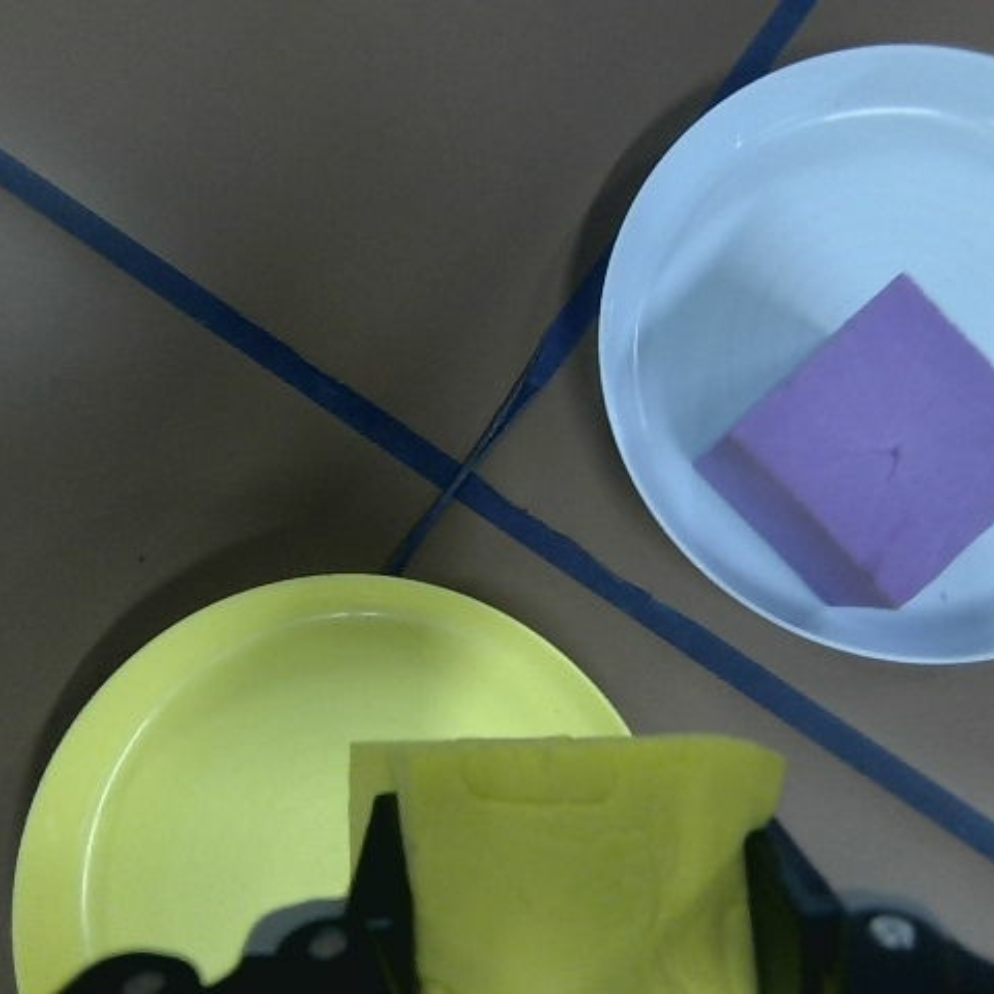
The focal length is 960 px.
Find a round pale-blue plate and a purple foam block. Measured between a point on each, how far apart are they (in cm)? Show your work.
Round pale-blue plate: pixel (742, 228), depth ≈ 29.8 cm
Purple foam block: pixel (887, 444), depth ≈ 22.8 cm
Offset across the image ≈ 7.3 cm
Depth offset = 29.8 - 22.8 = 7.0 cm
Total distance = sqrt(offset across the image^2 + depth offset^2) = sqrt(7.3^2 + 7.0^2) = 10.1 cm
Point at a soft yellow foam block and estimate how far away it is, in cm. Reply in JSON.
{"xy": [566, 858], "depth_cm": 14.2}
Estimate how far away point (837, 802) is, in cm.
28.2
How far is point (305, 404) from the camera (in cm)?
30.1
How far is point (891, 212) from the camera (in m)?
0.298
